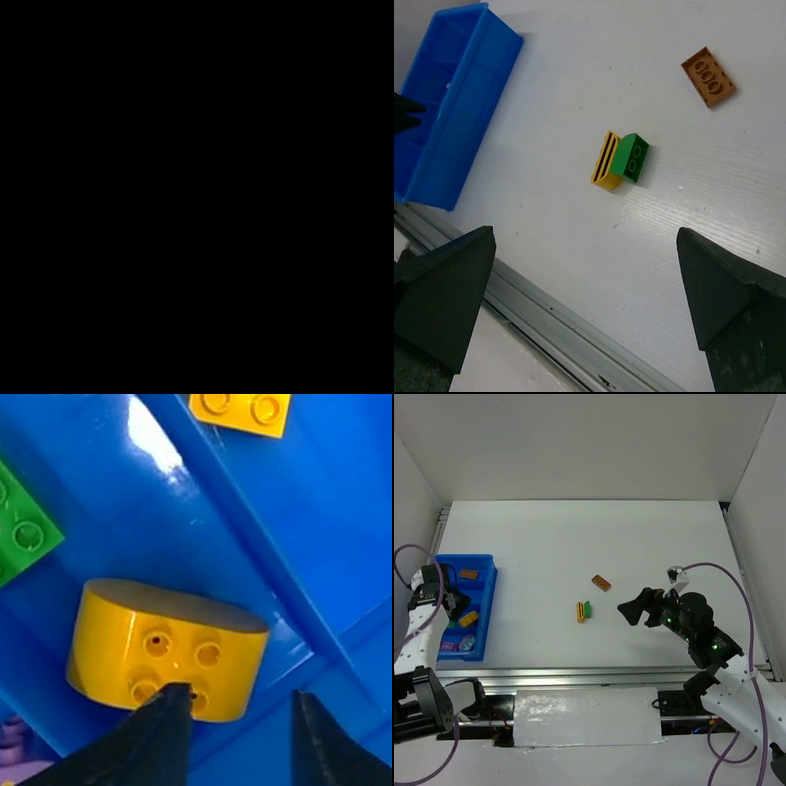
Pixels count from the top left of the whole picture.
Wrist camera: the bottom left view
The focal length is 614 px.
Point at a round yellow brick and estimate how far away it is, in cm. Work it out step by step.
Location: (168, 651)
Opposite edges: (73, 632), (255, 674)
Size in the image = sqrt((255 - 73)^2 + (674 - 632)^2) = 187 px
Actual size: about 5.9 cm
Depth = focal length * actual size / size in the image = 614 * 5.9 / 187 = 19.4 cm
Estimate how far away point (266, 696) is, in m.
0.240
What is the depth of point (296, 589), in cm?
18.0
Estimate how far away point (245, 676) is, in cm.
19.7
